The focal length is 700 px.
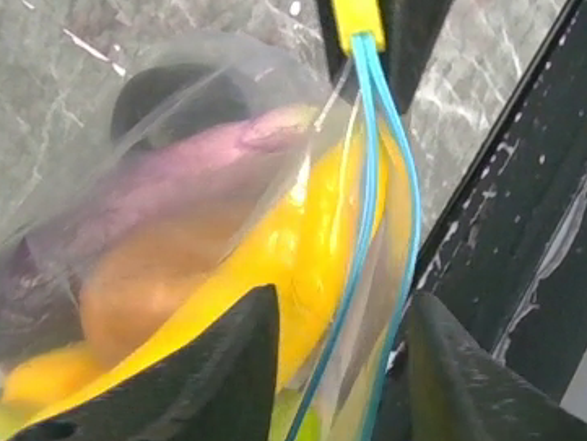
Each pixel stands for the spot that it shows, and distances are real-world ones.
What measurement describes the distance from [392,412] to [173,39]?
231mm

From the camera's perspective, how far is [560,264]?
411 millimetres

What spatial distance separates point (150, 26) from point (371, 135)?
261 millimetres

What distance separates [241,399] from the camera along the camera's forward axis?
0.385ft

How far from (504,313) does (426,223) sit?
72mm

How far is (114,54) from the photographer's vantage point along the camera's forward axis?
1.193 ft

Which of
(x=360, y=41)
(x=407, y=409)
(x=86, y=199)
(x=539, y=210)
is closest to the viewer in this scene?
(x=360, y=41)

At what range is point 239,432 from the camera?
0.393 ft

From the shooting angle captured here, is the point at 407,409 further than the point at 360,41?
Yes

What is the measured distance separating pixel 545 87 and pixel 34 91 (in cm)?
28.8

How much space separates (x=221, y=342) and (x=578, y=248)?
1.168 feet

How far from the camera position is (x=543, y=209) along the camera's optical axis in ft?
1.360

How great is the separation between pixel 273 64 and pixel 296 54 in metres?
0.014

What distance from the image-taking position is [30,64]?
354 millimetres

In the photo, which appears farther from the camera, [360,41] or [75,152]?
[75,152]

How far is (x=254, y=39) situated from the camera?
0.381 metres

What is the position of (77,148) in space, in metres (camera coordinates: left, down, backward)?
(0.104, -0.035, -0.357)

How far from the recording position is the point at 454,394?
0.298 ft

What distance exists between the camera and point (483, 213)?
0.406 metres

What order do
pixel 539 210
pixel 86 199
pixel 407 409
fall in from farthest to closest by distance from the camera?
pixel 539 210, pixel 407 409, pixel 86 199

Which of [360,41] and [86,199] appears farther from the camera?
[86,199]

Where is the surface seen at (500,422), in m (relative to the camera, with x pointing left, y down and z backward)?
(-0.024, 0.023, -0.078)

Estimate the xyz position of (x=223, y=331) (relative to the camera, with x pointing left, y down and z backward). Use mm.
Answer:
(11, 18, -118)
